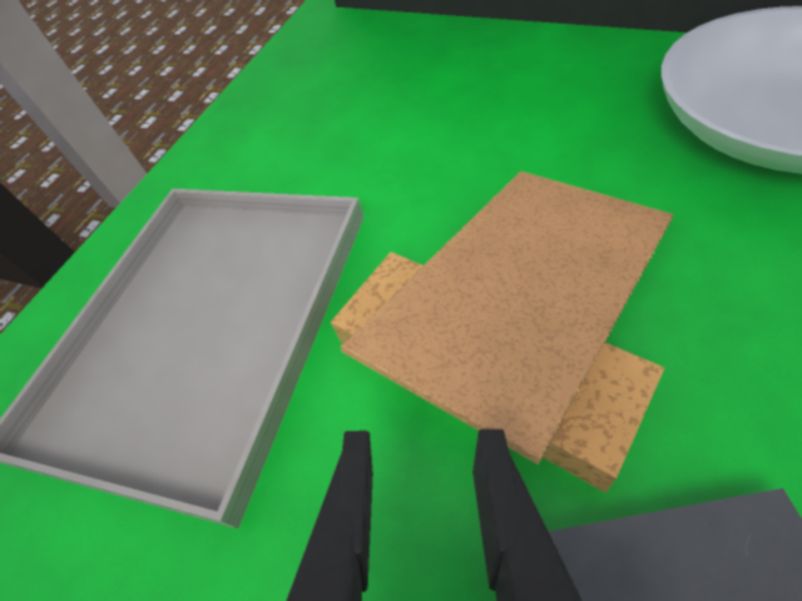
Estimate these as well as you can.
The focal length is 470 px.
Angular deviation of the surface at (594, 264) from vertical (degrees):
79 degrees
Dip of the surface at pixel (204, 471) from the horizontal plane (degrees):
0 degrees
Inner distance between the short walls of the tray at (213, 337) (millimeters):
150 mm
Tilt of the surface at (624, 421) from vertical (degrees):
90 degrees
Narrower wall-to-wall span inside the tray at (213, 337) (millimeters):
110 mm
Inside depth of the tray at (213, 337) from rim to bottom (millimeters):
11 mm
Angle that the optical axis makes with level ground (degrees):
53 degrees
